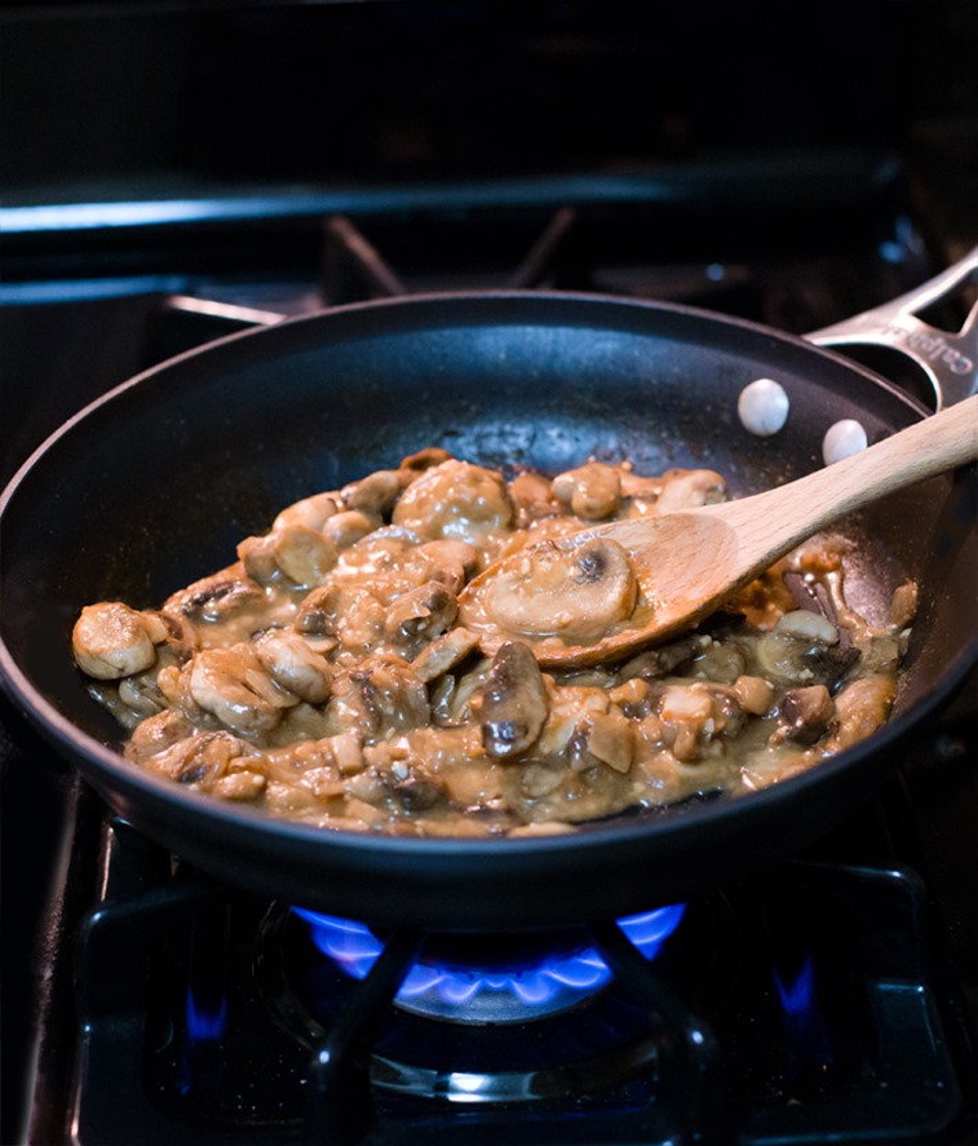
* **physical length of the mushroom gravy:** 23cm
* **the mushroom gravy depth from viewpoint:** 55cm
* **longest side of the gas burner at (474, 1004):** 10cm
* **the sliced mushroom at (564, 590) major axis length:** 4cm
